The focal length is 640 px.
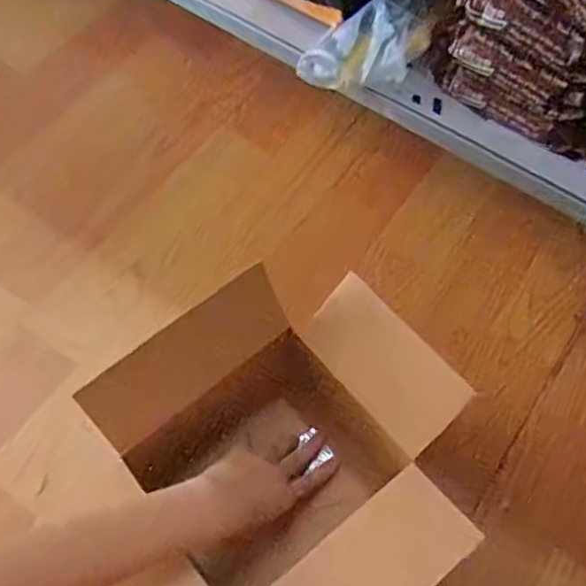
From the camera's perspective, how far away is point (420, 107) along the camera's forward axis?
2.207ft

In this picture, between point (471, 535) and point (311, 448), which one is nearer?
point (471, 535)

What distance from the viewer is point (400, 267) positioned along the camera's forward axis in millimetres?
722

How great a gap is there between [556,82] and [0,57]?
710mm

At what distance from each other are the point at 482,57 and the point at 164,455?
463mm

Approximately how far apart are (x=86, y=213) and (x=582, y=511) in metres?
0.61

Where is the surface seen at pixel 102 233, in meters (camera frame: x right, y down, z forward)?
(-0.214, -0.067, 0.732)

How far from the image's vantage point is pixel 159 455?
20.96 inches

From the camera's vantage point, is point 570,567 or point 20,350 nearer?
point 570,567

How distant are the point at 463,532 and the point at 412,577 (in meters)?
0.05

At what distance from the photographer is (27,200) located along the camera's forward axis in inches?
29.70

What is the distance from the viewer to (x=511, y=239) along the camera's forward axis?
73.5 centimetres

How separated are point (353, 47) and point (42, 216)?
0.39 metres

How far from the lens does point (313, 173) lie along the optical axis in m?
0.77

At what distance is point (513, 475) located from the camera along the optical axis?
24.52 inches

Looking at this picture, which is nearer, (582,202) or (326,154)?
(582,202)

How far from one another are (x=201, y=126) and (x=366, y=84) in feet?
0.75

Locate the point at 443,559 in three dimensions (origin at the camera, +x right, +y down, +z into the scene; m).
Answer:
(0.108, 0.192, 0.455)

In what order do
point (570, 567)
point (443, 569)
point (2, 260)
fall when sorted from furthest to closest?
point (2, 260) → point (570, 567) → point (443, 569)

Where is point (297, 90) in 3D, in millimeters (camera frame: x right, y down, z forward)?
(6, -257, 823)

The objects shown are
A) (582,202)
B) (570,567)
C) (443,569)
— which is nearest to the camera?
(443,569)

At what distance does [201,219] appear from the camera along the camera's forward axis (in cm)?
71.9

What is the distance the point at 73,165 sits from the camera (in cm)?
76.4
